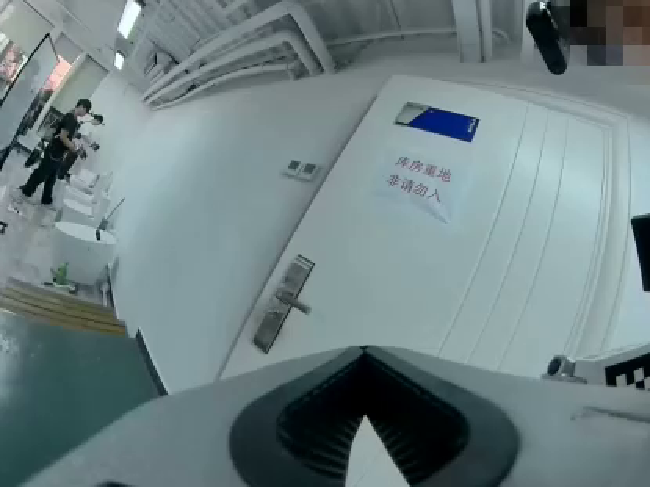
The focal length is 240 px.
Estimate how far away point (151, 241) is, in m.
1.51
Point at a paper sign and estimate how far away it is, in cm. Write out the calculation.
Position in the image: (425, 183)
Edges: (380, 168), (461, 194)
Size in the image = √((461 − 380)² + (194 − 168)²) = 85 px
True size ≈ 27.9 cm
Distance from the camera = focal length × true size / size in the image = 240 × 27.9 / 85 = 78.8 cm
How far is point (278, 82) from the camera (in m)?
1.59
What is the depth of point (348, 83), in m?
1.23
